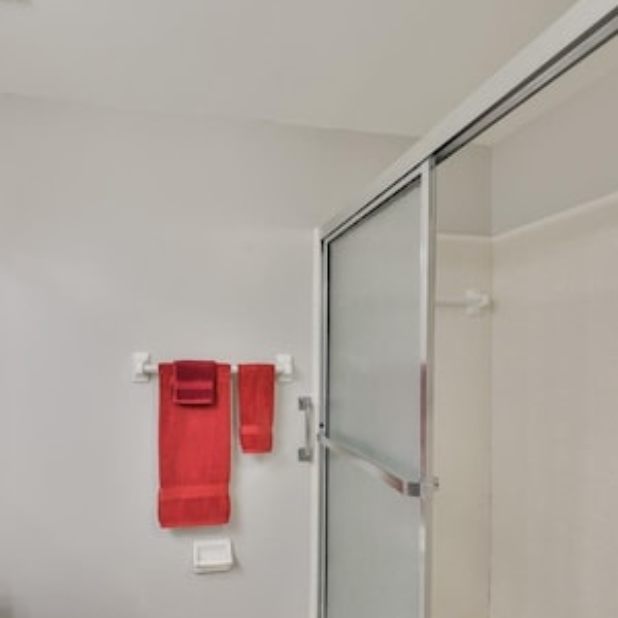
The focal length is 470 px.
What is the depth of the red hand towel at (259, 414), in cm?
190.4
